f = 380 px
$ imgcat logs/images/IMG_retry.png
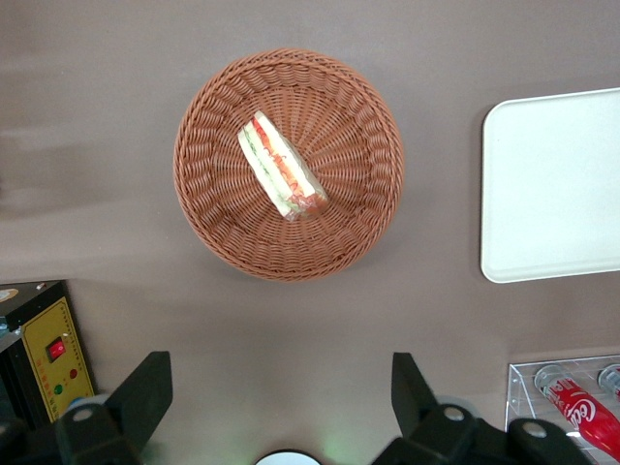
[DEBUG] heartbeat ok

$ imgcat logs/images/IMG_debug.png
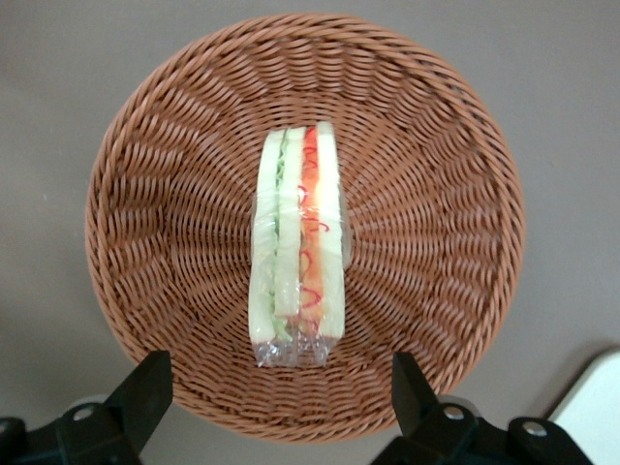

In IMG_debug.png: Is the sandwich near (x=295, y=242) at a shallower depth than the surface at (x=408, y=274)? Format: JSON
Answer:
{"estimate": true}
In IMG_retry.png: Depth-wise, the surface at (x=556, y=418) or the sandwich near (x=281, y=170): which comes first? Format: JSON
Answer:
{"estimate": "sandwich near (x=281, y=170)"}
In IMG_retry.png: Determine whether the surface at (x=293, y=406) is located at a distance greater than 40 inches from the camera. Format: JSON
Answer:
{"estimate": false}
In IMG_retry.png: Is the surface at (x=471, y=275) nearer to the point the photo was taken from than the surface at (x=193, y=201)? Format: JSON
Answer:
{"estimate": false}
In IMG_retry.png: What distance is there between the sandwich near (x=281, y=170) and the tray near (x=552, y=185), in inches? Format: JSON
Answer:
{"estimate_in": 15.6}
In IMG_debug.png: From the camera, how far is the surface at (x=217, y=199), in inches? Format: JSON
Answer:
{"estimate_in": 11.3}
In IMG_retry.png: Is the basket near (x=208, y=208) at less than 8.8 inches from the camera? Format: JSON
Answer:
{"estimate": false}
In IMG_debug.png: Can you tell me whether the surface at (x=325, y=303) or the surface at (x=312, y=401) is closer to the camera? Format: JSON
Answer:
{"estimate": "surface at (x=325, y=303)"}
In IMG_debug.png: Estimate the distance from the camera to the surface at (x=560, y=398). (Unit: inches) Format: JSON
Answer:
{"estimate_in": 13.1}
